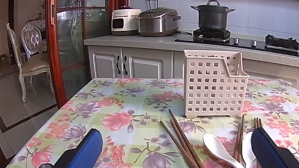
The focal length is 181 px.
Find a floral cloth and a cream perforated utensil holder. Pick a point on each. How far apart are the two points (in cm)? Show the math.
Floral cloth: at (119, 121), depth ≈ 40.2 cm
Cream perforated utensil holder: at (213, 85), depth ≈ 40.0 cm
Gap across the image ≈ 23.3 cm
Depth gap = 40.2 - 40.0 = 0.2 cm
Total distance = sqrt(gap across the image^2 + depth gap^2) = sqrt(23.3^2 + 0.2^2) = 23.3 cm
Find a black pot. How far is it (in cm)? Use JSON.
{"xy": [213, 16], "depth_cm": 107.0}
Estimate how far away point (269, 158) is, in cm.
8.5
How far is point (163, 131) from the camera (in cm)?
37.7
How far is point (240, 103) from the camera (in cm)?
41.9
